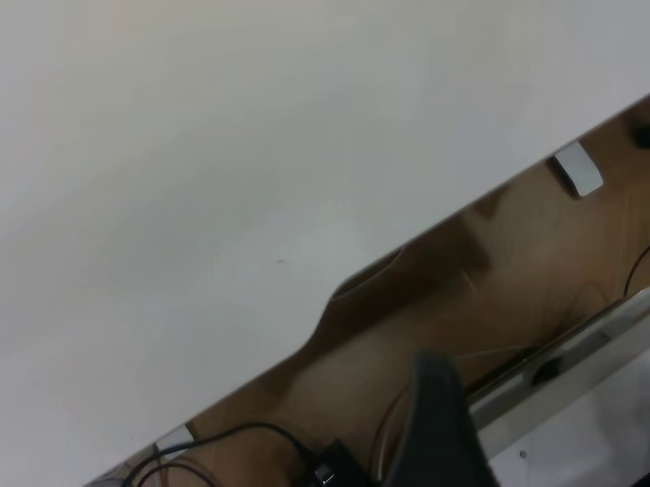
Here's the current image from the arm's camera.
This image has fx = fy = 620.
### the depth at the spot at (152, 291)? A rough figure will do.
0.43 metres

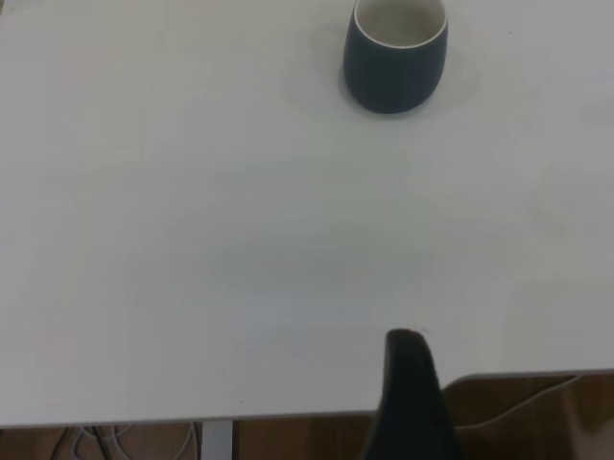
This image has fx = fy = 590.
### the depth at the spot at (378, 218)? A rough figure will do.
0.51 metres

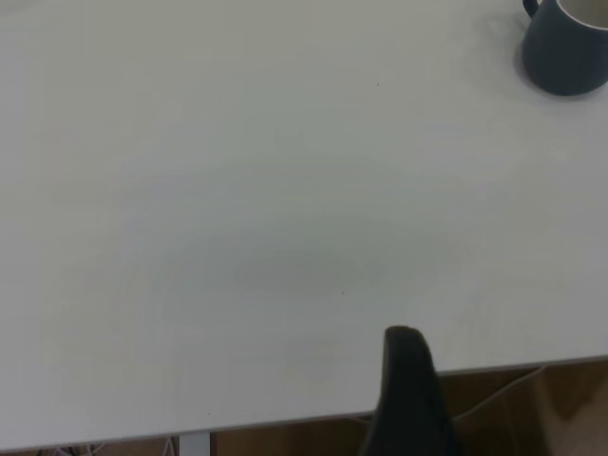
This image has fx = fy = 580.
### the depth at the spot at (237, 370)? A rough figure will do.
0.46 metres

